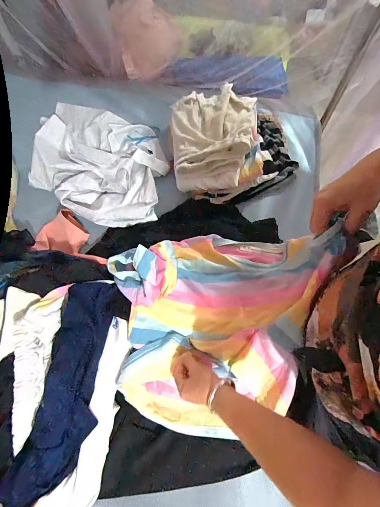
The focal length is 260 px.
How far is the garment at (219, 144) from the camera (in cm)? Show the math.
Endpoints: (225, 83), (224, 192)
Actual size ≈ 28.8 cm
Size in the image = √((225 − 224)² + (192 − 83)²) = 109 px
Depth = focal length × actual size / size in the image = 260 × 28.8 / 109 = 68.7 cm
